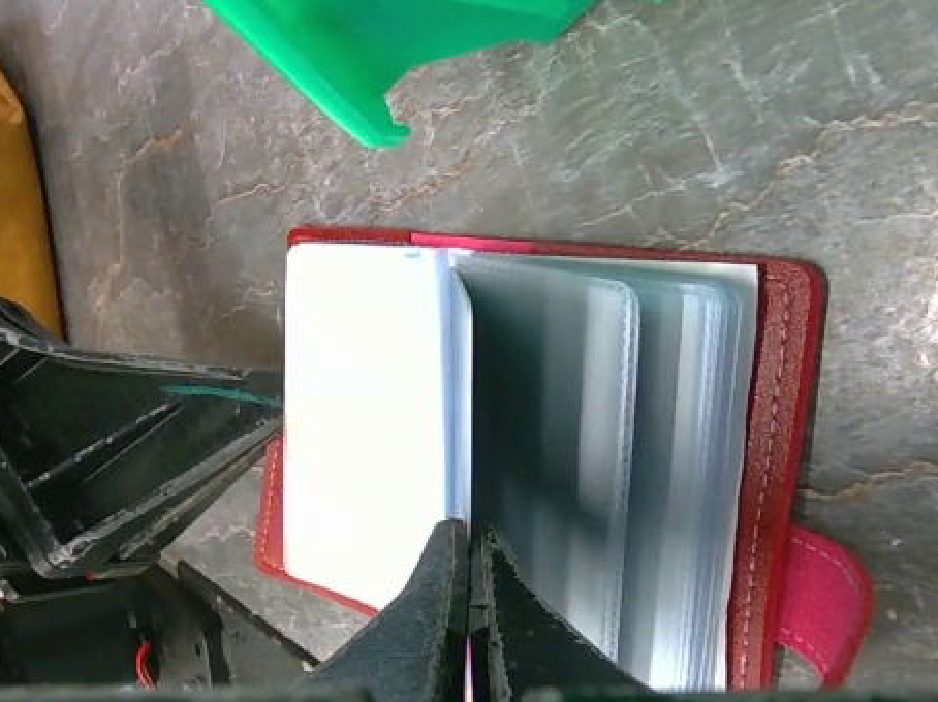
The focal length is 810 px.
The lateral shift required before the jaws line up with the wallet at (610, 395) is 2.6 cm right.
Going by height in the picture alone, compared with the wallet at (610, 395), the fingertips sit lower.
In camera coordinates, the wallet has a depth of 14.4 cm.
